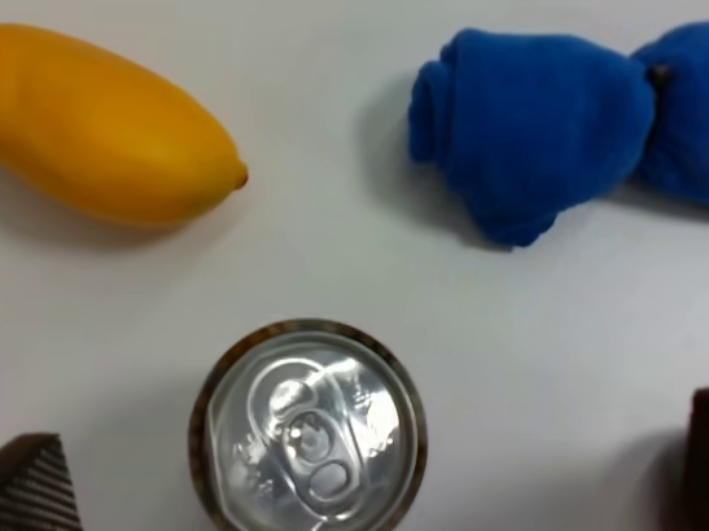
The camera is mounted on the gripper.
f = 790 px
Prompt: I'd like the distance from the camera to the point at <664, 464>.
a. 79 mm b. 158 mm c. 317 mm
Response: c

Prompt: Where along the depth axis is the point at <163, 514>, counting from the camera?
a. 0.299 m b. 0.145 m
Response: a

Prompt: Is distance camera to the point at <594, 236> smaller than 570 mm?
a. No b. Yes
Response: b

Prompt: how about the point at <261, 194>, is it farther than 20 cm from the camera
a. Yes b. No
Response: a

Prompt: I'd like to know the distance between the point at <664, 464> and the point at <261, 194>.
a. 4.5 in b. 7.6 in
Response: b

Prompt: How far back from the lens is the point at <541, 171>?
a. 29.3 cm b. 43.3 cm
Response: a

